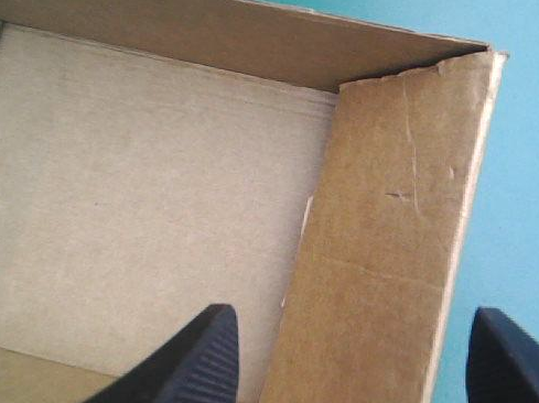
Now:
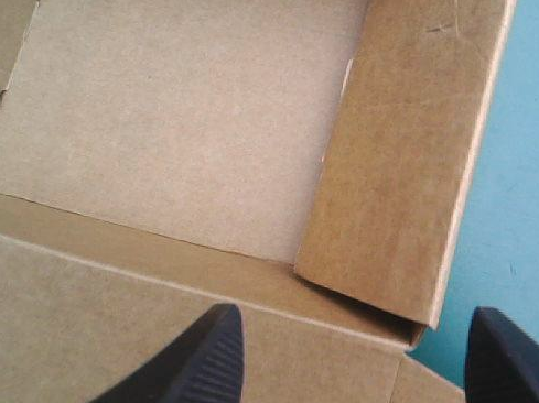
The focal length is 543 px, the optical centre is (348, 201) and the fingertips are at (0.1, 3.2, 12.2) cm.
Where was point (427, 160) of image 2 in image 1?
[390, 347]
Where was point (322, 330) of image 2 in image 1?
out of view
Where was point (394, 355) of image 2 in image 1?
out of view
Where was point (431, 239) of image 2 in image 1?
out of view
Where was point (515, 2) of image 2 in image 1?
[474, 190]
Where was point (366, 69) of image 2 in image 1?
[325, 214]
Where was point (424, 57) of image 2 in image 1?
[384, 223]
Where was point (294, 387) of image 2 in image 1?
out of view
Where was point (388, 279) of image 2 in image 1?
out of view
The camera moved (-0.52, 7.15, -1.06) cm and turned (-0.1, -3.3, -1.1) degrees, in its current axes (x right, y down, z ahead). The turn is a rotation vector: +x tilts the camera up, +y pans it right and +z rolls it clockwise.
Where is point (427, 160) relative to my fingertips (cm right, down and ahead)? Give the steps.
Same point in image 1: (390, 347)
Lens distortion: small
Corrected for the turn = (390, 347) rotated by (0.1, 3.3, 1.1) degrees = (419, 348)
Parallax in y = 348 - 160 = 188 px
Pixels from centre = 348 - 201 = 147 px
Depth = (focal length * move down - pixels from centre * move ahead) / parallax = (543 * 7.15 - 147 * (-1.06)) / 188 = (3882.45 - (-155.82)) / 188 = 4038.27 / 188 = 21.5 cm
Right of the camera = (x - centre x) * depth / focal length = (427 - 348) * 21.5 / 543 = 3.1 cm
Down from the camera = (y - centre y) * depth / focal length = (160 - 201) * 21.5 / 543 = -1.6 cm
From the fingertips = (right, down, depth) - fingertips = (3.1, -1.6, 21.5) - (0.1, 3.2, 12.2) = (3.0, -4.8, 9.3) cm
Is that point where the fingertips would close? no
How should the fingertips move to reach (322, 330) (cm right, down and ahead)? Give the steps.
Same point in image 1: out of view, so can't triangulate
Depth by eye: about 18.2 cm
Right of the camera = (x - centre x) * depth / focal length = (322 - 348) * 18.2 / 543 = -0.9 cm
Down from the camera = (y - centre y) * depth / focal length = (330 - 201) * 18.2 / 543 = 4.3 cm
From the fingertips = (right, down, depth) - fingertips = (-0.9, 4.3, 18.2) - (0.1, 3.2, 12.2) = (-1.0, 1.1, 6.0) cm
Is that point where the fingertips would close? no
